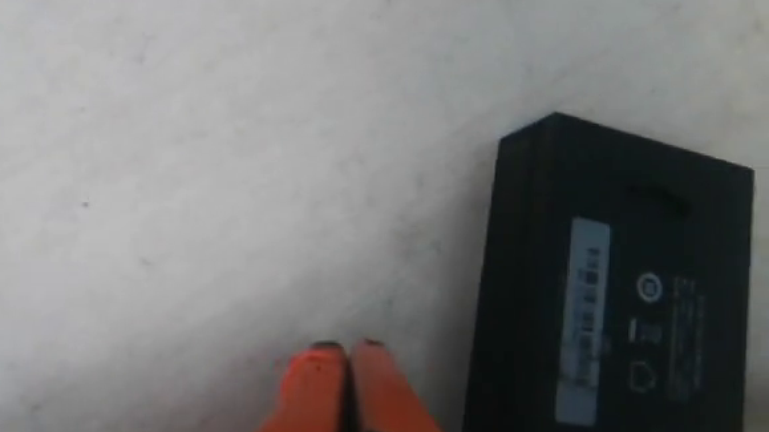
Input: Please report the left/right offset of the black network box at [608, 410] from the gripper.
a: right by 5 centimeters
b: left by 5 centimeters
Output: a: right by 5 centimeters
